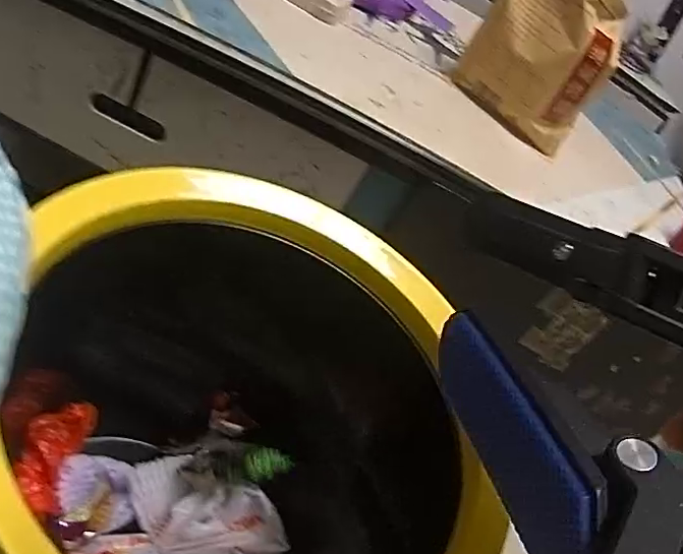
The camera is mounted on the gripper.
Q1. Tell me the distance between the camera and point (334, 42). Report lengths in cm. Reply in plain English.
A1. Depth: 77.8 cm.

Q2. Give the pixel coordinates of a white plastic bag. Don't guess: give "can't see it" if it isn't shown.
A2. (176, 522)

Q3. Next, the distance between point (15, 27) and point (590, 62). Report lengths in cm. Reply in plain English.
A3. approx 75.0 cm

